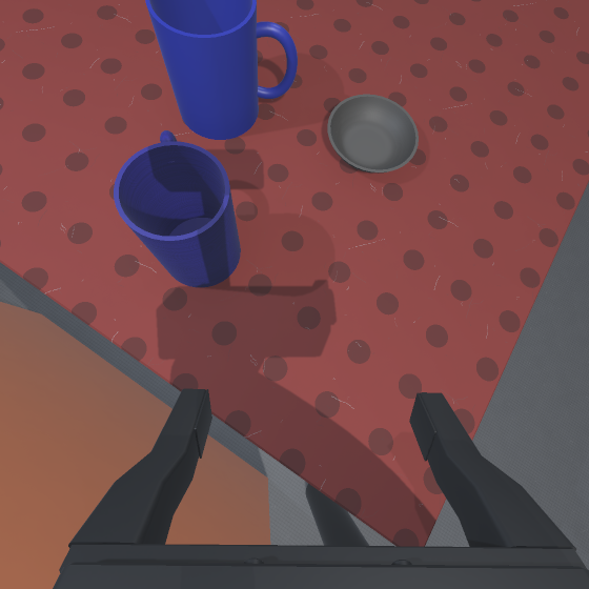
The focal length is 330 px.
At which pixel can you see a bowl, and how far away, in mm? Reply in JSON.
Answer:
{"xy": [372, 134], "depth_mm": 354}

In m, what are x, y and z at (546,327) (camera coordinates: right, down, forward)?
(1.025, 0.135, 1.326)

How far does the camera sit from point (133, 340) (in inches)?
11.01

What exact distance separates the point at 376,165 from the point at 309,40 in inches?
7.23

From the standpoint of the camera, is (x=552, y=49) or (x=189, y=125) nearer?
(x=189, y=125)

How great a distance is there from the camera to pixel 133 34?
364mm

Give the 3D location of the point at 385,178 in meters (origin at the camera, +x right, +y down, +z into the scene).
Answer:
(0.096, -0.123, 0.345)

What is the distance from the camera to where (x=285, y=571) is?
0.070 meters

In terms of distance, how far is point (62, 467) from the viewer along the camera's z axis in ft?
1.478

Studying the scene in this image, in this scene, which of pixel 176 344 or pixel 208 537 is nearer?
pixel 176 344

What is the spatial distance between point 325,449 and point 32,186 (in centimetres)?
36.0

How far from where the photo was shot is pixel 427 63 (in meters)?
0.393

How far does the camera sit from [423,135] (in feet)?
1.196

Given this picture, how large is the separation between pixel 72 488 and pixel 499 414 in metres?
1.333

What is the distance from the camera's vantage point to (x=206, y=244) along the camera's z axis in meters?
0.219

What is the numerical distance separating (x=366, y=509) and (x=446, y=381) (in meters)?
0.128

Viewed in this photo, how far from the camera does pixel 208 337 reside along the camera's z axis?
286mm

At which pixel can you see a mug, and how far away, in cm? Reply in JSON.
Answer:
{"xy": [180, 206], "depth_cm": 28.4}

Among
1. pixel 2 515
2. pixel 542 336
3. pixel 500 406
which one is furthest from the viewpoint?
pixel 542 336
